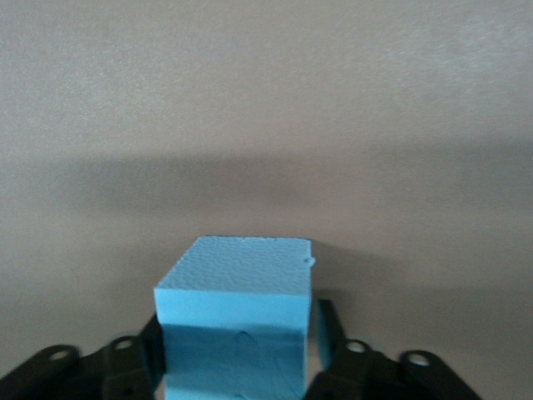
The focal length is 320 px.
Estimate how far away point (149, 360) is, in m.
0.12
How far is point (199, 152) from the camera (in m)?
0.15
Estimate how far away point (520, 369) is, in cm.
15.6
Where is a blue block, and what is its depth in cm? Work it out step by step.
Pixel: (234, 300)
Edges: (158, 318), (307, 318)
Span in pixels = 307 − 158 = 149 px
Physical span ≈ 5.6 cm
Distance = focal length × physical span ÷ span in pixels = 320 × 5.6 ÷ 149 = 12.0 cm
